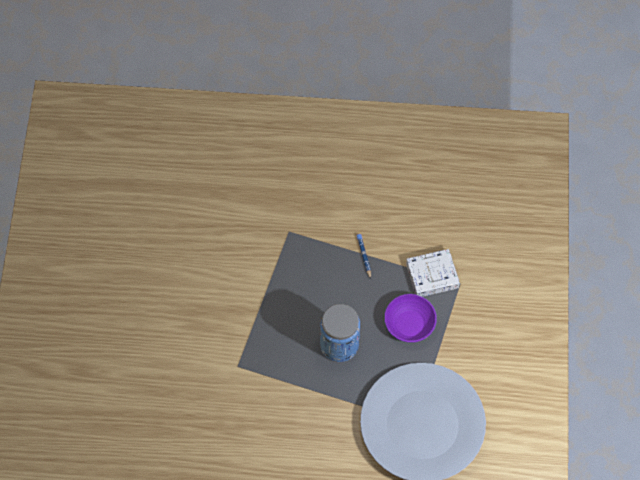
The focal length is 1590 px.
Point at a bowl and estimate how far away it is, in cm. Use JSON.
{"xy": [410, 318], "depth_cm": 328.0}
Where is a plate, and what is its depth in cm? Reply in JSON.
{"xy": [423, 422], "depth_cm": 318.3}
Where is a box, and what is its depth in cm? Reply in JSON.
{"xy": [432, 273], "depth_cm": 329.9}
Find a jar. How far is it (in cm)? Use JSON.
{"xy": [339, 332], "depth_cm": 312.9}
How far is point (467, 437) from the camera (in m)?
3.163
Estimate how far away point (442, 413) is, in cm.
319.2
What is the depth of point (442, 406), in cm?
319.8
